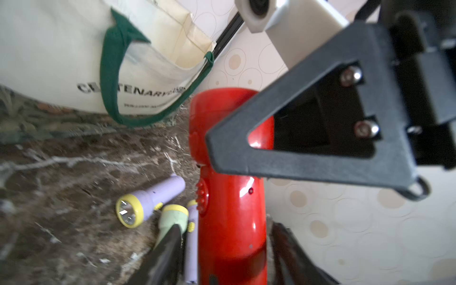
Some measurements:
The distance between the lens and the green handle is 14.1 centimetres.
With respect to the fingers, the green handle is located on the left.
